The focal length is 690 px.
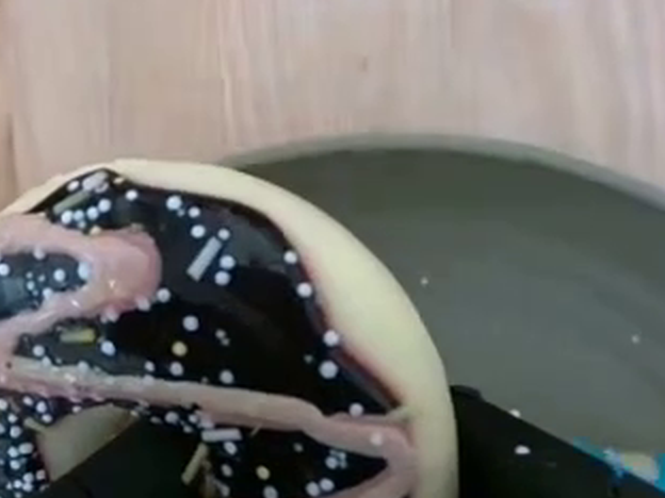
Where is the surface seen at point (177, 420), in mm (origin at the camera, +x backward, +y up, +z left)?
(-80, -21, 19)

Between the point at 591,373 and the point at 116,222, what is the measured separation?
0.097 metres

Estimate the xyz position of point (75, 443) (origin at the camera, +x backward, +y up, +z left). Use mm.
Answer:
(-84, -25, 33)

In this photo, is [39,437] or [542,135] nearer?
[39,437]

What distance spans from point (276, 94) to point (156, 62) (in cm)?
2.5

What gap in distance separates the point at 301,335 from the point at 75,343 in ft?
0.091

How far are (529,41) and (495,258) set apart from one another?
4.1cm

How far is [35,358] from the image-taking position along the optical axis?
0.082 m

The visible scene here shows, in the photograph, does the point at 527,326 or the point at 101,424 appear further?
the point at 527,326

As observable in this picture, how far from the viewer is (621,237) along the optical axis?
0.136 meters

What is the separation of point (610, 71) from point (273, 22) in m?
0.064

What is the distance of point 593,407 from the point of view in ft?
0.450

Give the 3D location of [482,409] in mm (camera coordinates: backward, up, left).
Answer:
(-97, -22, -21)

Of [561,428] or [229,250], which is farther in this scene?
[561,428]

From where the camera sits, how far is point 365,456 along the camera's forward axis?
0.259ft

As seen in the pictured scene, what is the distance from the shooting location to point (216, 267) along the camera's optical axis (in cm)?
7.9

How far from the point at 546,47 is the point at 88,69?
3.55 inches

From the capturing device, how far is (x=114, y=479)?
69mm

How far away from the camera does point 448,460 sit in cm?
8.3

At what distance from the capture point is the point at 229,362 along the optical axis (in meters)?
0.079

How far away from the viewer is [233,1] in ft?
0.454
